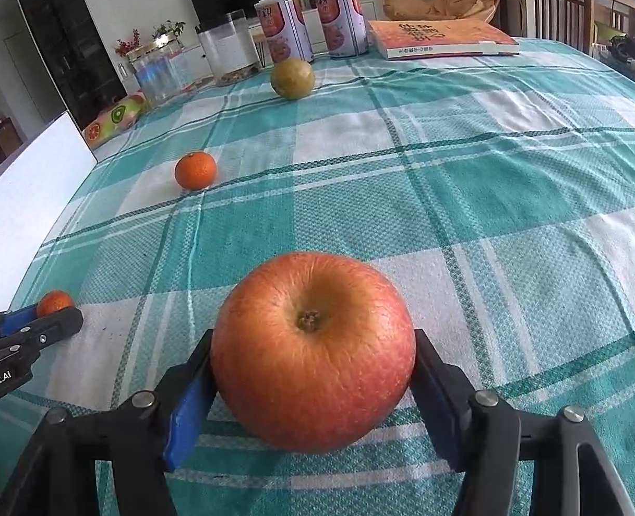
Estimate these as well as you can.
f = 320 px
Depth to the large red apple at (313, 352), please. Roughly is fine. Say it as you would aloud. eighty-five millimetres
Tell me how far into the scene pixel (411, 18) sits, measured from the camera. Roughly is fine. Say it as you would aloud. one thousand three hundred forty-two millimetres
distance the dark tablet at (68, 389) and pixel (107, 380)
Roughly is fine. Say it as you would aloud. not visible
